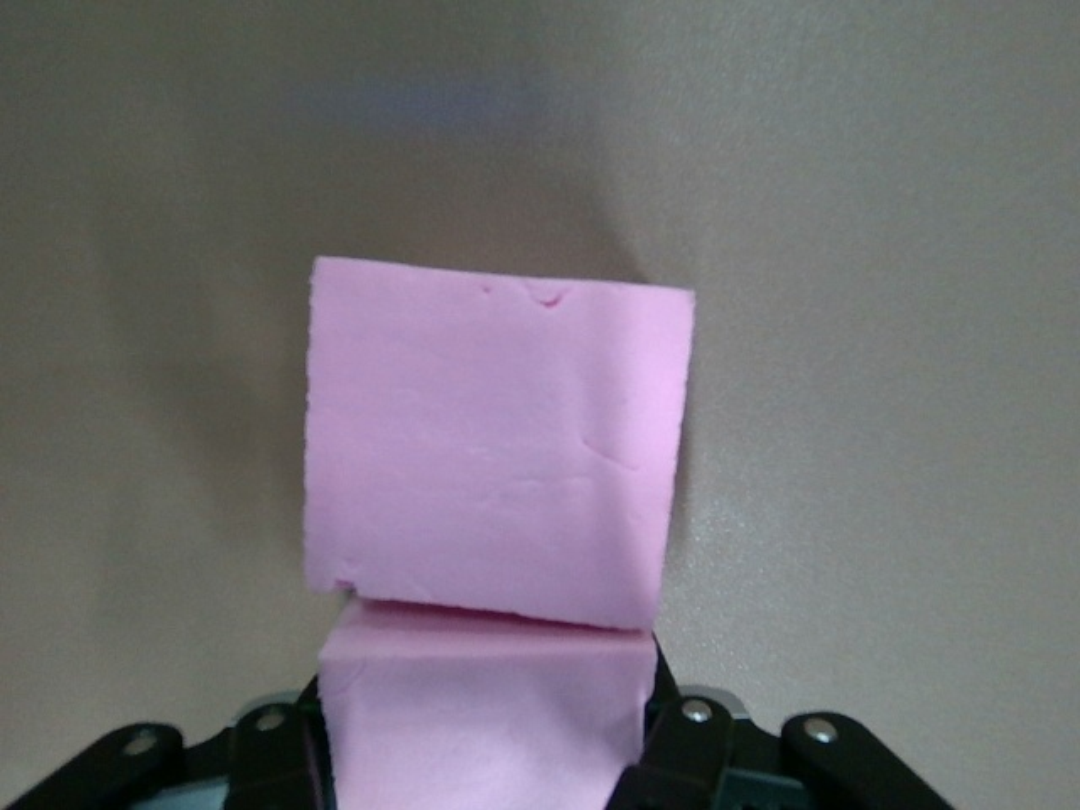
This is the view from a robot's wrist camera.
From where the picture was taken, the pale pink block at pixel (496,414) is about 11.0 cm away.
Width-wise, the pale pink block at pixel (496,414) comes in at 6.3 cm.
